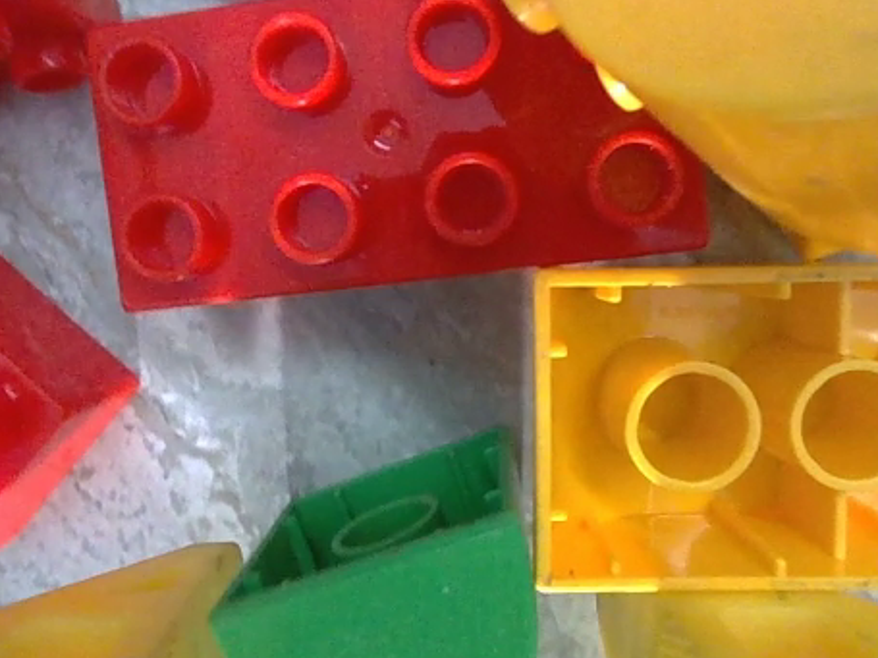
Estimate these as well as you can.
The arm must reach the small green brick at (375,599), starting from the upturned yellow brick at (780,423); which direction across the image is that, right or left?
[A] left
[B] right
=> A
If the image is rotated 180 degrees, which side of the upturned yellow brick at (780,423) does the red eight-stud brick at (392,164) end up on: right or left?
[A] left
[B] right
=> B
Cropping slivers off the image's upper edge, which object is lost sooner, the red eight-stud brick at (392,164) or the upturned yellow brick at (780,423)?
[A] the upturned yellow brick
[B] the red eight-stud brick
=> B
